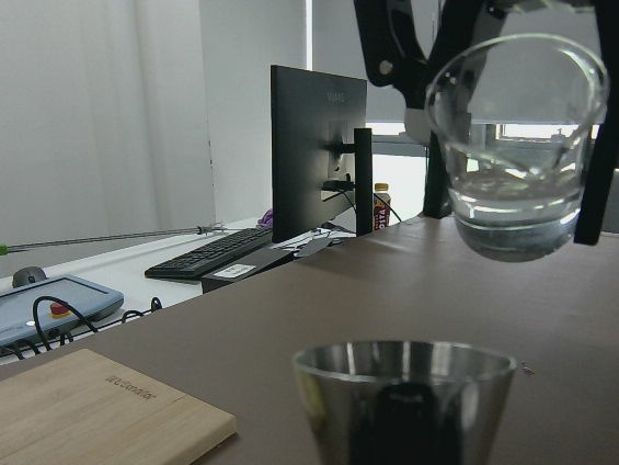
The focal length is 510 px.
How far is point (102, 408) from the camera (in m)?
0.461
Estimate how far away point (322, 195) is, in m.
1.119
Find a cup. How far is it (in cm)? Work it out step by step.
Position in the image: (515, 191)
Edges: (478, 251), (531, 34)
Size in pixels = sqrt((531 - 478)^2 + (251 - 34)^2) = 223 px
Real size ≈ 6.8 cm
Depth = focal length * real size / size in pixels = 510 * 6.8 / 223 = 15.6 cm
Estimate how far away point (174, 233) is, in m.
1.489
